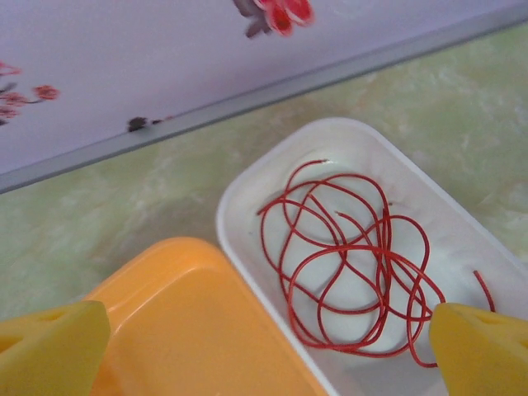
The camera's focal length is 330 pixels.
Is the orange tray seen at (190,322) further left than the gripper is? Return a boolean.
True
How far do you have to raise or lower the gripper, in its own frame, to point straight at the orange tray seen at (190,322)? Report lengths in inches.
Down by 7.0 inches.
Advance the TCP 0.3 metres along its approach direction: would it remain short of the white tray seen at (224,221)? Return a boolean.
False
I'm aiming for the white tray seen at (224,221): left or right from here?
Left.
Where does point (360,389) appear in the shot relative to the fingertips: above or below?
Below.
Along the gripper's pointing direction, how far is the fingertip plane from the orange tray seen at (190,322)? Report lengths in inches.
About 5.4 inches.
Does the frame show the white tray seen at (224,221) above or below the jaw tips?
Above.
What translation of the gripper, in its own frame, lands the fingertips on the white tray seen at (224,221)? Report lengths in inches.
Left by 1.4 inches; down by 3.0 inches; forward by 6.2 inches.
